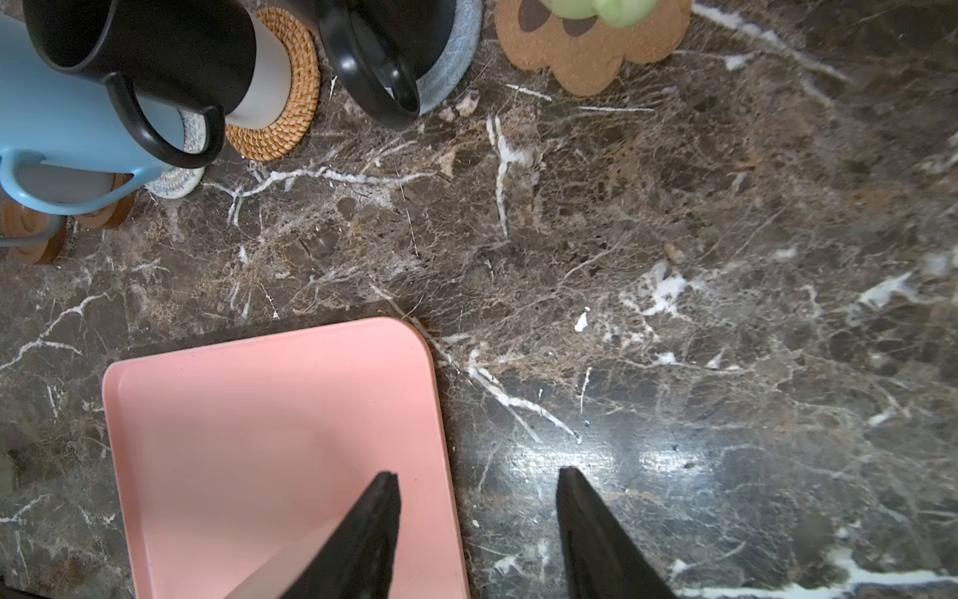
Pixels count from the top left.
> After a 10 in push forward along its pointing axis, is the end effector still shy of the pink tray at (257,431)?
nope
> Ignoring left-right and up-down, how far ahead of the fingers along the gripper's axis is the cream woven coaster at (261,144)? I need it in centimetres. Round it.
23 cm
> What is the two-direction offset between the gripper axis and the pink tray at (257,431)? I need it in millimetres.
left 189 mm, down 140 mm
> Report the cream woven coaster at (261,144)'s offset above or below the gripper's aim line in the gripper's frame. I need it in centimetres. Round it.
up 7 cm
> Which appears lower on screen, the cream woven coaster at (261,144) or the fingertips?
the fingertips
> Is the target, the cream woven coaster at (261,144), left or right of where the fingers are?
left
